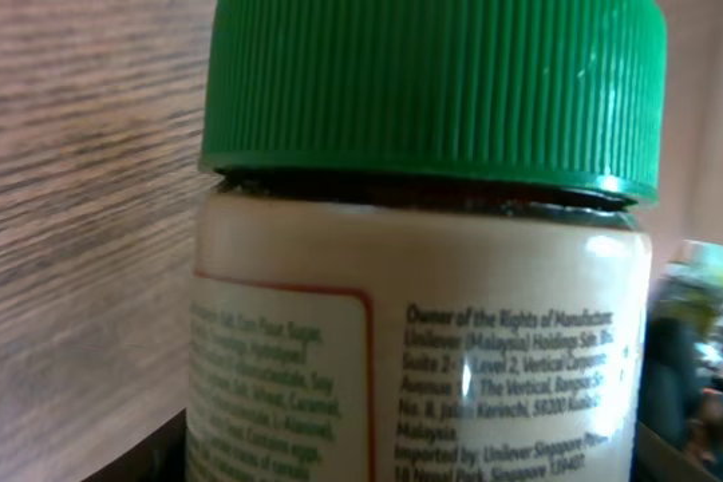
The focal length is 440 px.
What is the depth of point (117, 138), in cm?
10.4
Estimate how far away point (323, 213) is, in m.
0.050
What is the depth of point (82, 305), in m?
0.107
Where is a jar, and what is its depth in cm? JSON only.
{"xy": [431, 135], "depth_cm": 4.8}
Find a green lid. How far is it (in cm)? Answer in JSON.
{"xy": [473, 89], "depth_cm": 4.8}
